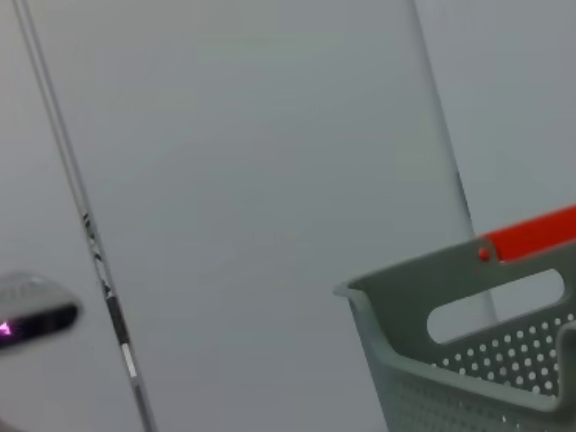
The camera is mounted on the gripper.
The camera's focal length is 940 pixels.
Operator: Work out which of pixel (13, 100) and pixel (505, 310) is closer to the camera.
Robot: Pixel (13, 100).
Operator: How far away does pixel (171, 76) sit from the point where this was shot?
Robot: 89 cm.
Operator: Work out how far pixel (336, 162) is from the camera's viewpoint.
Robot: 93 cm.
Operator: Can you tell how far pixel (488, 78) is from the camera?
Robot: 86 cm.
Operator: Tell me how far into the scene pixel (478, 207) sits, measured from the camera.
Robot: 94 cm.
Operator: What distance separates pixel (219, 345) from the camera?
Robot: 90 cm.
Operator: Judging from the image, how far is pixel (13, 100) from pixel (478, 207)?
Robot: 46 cm.
